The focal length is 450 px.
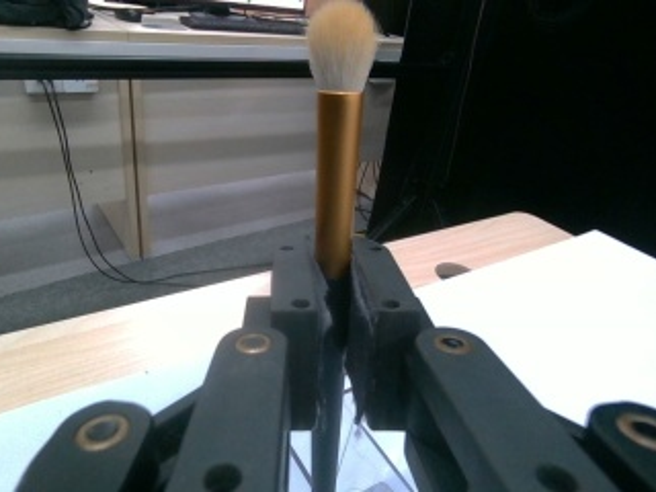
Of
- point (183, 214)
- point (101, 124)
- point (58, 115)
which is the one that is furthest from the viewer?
point (183, 214)

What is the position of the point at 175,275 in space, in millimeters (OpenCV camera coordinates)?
(-536, 104, 1513)

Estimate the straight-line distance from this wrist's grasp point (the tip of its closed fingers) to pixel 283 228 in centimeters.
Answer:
182.1

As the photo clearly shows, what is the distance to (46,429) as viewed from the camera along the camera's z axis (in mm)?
248

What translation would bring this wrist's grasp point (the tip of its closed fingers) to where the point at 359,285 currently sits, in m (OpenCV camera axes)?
(0.007, 0.000, -0.026)

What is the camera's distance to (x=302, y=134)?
5.663ft

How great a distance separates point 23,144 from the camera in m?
1.092

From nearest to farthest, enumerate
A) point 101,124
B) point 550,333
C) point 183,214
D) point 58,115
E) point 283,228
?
1. point 550,333
2. point 58,115
3. point 101,124
4. point 183,214
5. point 283,228

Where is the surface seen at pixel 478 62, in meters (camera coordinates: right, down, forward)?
(0.460, -0.567, 1.417)

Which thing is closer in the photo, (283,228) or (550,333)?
(550,333)

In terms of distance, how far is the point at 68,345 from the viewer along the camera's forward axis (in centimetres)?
33.4

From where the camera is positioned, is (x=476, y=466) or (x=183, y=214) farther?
(x=183, y=214)

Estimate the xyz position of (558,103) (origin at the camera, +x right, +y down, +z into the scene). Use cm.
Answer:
(63.8, -39.8, 130.1)

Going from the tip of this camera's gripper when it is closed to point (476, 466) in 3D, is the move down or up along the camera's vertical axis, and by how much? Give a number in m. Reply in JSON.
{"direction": "down", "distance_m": 0.017}

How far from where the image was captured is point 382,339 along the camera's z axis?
0.076 m

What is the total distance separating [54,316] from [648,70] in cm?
169.6

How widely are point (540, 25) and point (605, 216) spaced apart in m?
0.572

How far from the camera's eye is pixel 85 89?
1123mm

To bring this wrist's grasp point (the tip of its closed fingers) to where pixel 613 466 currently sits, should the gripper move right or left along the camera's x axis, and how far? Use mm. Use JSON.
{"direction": "right", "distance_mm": 34}

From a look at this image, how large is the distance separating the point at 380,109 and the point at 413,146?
0.479 m

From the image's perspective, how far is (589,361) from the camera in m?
0.400

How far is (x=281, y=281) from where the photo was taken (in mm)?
86

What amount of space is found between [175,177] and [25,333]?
1.189 metres

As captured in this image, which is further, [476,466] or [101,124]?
[101,124]

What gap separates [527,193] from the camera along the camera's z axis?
1428mm

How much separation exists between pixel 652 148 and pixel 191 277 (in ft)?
4.437

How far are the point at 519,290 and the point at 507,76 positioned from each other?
45.34 inches
